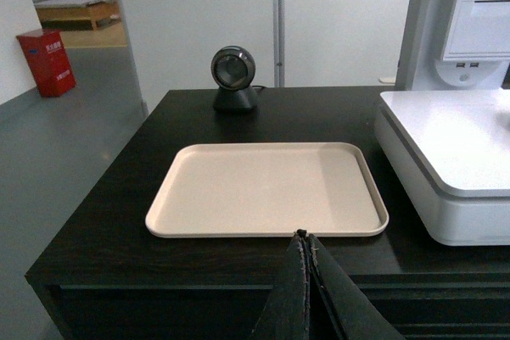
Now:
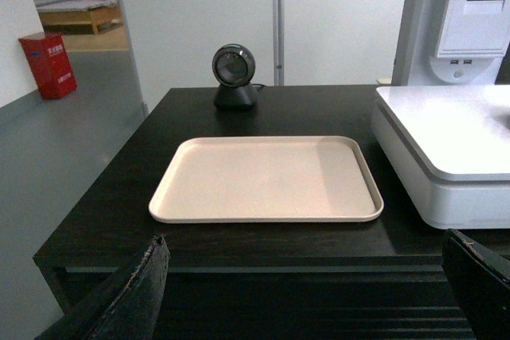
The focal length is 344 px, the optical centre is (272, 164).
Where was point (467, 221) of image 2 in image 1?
[478, 238]
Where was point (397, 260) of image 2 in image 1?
[403, 278]
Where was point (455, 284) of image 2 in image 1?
on the gripper
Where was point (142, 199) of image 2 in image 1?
[139, 211]
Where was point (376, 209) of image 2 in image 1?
[381, 223]
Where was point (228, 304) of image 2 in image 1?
[228, 322]
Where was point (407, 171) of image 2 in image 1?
[413, 183]
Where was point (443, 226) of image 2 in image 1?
[451, 243]
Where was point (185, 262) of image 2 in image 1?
[183, 280]
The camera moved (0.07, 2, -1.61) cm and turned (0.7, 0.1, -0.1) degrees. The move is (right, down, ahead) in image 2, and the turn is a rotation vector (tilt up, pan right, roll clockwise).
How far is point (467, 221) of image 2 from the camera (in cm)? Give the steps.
Match in image 1: (478, 238)
Lens distortion: small
With the camera's turn undone = (478, 238) rotated by (-0.7, -0.1, 0.1) degrees = (478, 243)
Parallax in y = 243 - 221 = 22 px
Pixels from centre = 243 - 164 = 79 px
Depth = (focal length · move down - pixels from centre · move ahead) / parallax = (344 · 2 - 79 · (-1.61)) / 22 = (688 - (-127.19)) / 22 = 815.19 / 22 = 37.1 cm
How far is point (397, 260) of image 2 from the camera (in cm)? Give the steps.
Match in image 1: (403, 278)
Lens distortion: small
With the camera's turn undone = (403, 278) rotated by (-0.7, -0.1, 0.1) degrees = (403, 283)
Parallax in y = 283 - 260 = 23 px
Pixels from centre = 283 - 164 = 119 px
Depth = (focal length · move down - pixels from centre · move ahead) / parallax = (344 · 2 - 119 · (-1.61)) / 23 = (688 - (-191.59)) / 23 = 879.59 / 23 = 38.2 cm
